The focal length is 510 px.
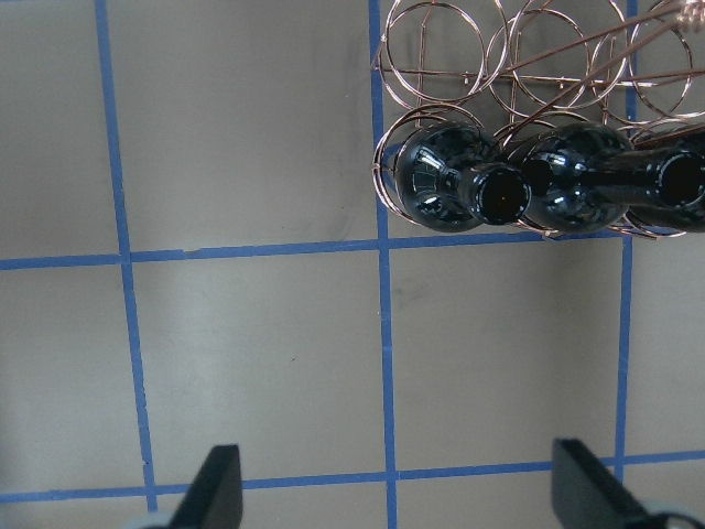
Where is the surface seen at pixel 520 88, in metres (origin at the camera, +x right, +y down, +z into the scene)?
(0.152, -0.162, 0.471)

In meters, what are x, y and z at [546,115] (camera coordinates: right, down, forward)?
(0.178, -0.138, 0.474)

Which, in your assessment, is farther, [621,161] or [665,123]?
[665,123]

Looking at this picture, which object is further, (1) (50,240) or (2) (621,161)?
(1) (50,240)

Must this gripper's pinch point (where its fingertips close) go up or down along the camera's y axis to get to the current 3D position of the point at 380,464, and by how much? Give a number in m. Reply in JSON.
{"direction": "down", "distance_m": 0.147}

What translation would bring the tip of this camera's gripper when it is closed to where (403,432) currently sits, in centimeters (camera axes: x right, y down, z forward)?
(3.8, 11.3, 36.0)

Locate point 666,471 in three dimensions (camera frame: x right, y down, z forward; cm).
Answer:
(32.9, 21.7, 53.6)

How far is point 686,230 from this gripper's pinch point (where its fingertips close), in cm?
29.2

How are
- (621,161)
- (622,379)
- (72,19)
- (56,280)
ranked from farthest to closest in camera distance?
1. (622,379)
2. (56,280)
3. (72,19)
4. (621,161)

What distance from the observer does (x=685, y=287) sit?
50.7 centimetres

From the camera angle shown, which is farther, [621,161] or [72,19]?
[72,19]

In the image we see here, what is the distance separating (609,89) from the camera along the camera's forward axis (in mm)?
461

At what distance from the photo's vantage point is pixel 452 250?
49.5 centimetres

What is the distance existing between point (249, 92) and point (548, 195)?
28.4 cm

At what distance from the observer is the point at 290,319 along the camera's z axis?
1.639 feet

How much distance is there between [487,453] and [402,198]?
323mm

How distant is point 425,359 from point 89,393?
1.095 feet

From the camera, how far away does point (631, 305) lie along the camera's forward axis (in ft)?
1.666

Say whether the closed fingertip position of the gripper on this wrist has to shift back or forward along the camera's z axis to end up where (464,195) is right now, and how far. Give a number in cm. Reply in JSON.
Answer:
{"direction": "forward", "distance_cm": 9.3}

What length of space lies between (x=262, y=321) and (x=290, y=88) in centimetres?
22.0

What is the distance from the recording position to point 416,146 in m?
0.322

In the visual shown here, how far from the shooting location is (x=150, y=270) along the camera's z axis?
488 mm

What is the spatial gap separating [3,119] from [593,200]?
497mm

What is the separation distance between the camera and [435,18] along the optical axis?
0.462m

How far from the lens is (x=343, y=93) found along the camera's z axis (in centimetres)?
46.9

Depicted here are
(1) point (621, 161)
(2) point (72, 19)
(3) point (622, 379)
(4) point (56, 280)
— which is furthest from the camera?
(3) point (622, 379)

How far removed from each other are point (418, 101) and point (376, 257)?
14.9 cm
